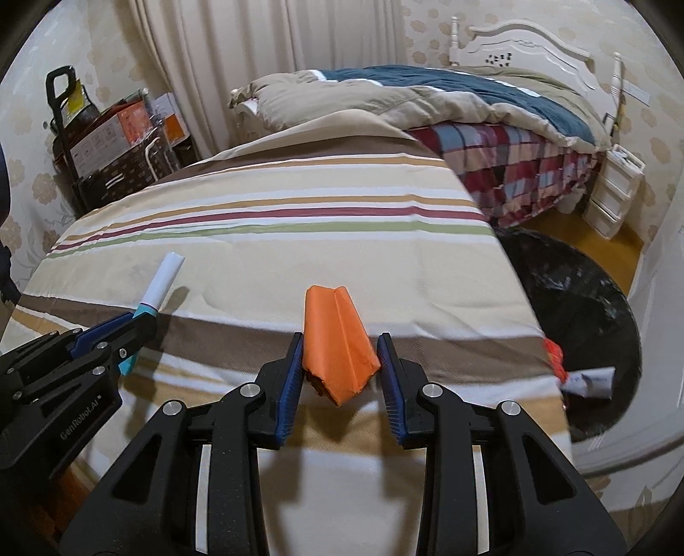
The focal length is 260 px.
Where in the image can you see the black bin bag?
(590, 308)

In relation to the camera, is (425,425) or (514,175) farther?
(514,175)

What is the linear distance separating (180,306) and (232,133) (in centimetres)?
190.3

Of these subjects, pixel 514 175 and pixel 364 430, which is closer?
pixel 364 430

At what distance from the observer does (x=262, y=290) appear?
0.171m

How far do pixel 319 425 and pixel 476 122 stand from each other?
0.625 m

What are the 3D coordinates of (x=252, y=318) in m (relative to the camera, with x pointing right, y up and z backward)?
(-0.056, -0.026, -0.156)

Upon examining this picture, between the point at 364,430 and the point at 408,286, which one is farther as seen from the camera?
the point at 408,286

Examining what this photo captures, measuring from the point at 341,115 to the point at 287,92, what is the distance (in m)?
0.377

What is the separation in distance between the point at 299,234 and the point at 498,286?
0.153 m

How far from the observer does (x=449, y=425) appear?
6.0 cm

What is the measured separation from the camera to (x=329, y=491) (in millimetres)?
88

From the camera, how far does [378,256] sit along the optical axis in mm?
182

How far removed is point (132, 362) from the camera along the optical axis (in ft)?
0.385

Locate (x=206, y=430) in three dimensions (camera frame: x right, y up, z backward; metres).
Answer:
(-0.040, -0.046, -0.061)

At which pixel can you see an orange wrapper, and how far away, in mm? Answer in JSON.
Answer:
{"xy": [338, 338], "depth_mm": 111}

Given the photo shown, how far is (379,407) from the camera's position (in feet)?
0.373

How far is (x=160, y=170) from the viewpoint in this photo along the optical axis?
921mm

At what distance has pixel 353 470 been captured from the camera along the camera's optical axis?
9.4cm
